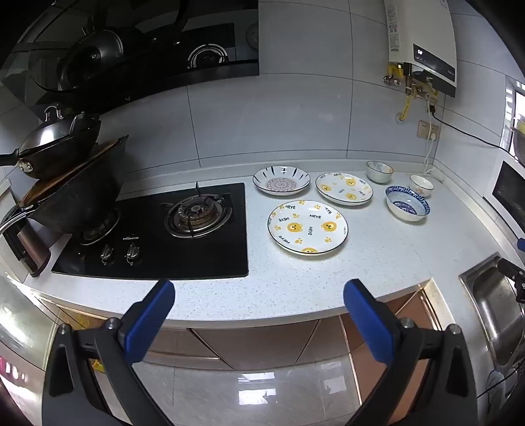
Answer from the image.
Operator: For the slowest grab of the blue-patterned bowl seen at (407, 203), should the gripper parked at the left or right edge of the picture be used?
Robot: left
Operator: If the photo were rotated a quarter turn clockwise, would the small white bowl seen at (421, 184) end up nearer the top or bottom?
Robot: bottom
